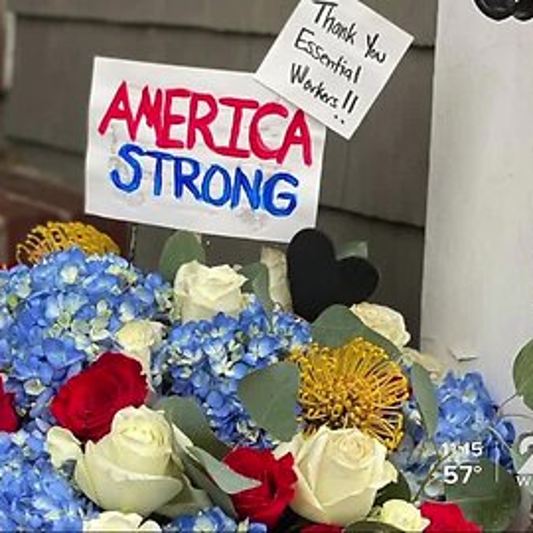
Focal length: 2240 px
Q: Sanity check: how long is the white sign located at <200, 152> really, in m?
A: Best guess, 0.18 meters.
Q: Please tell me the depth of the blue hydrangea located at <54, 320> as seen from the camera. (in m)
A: Somewhere near 1.60 meters.
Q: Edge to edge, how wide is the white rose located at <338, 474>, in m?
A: 0.07 meters
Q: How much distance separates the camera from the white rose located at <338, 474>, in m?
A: It's about 1.52 meters away.
